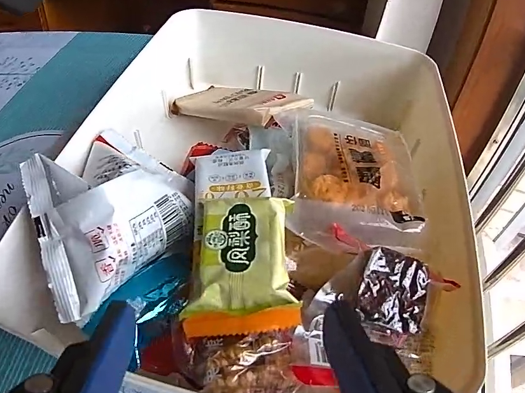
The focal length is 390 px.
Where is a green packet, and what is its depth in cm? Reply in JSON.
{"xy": [239, 289], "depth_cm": 16.0}
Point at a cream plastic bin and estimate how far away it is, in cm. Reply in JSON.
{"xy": [377, 82], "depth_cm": 34.5}
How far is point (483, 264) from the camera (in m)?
0.678
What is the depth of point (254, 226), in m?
0.180
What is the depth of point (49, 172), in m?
0.196
